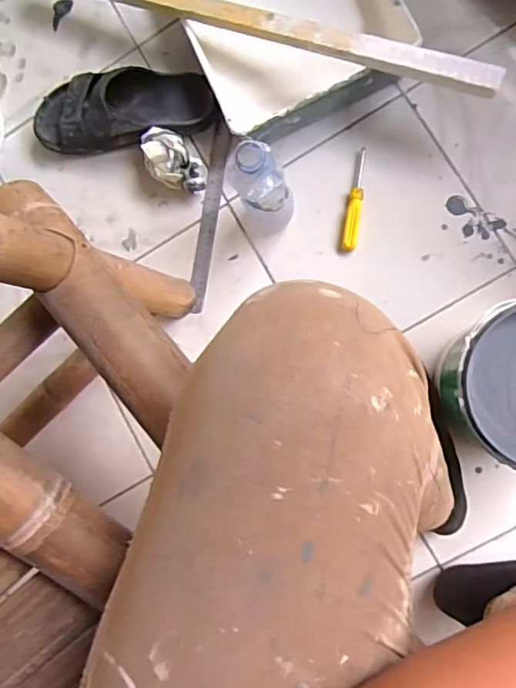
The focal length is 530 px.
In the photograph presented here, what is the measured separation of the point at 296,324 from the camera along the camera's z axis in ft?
0.935

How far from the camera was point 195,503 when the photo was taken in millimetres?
279

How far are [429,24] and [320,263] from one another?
37.3 centimetres

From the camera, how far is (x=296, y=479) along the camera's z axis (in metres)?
0.266

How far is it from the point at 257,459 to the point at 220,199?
612 mm

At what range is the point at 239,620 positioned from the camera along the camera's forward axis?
0.874 ft

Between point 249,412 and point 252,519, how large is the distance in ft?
0.174

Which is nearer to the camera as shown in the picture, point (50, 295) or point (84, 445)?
point (50, 295)

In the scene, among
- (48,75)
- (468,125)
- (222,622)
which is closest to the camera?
(222,622)

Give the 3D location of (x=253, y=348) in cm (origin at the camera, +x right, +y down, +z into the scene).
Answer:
(-0.2, 0.2, 28.5)

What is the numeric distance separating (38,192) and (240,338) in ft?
1.069

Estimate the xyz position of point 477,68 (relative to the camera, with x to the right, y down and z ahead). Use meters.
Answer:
(0.271, -0.339, 0.659)

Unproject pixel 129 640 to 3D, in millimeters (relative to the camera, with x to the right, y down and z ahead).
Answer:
(-70, 160, 288)

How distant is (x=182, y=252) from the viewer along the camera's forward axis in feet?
2.706

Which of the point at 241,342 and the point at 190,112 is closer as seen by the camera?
the point at 241,342

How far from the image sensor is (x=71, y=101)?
0.778 metres

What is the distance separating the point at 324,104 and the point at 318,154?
0.068 metres

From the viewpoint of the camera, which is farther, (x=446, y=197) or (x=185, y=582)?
(x=446, y=197)

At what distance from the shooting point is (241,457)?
269 mm

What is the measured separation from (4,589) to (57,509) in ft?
0.287

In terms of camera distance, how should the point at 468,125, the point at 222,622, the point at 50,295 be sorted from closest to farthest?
the point at 222,622, the point at 50,295, the point at 468,125

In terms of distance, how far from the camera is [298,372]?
0.902 feet

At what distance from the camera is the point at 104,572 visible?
0.364 meters
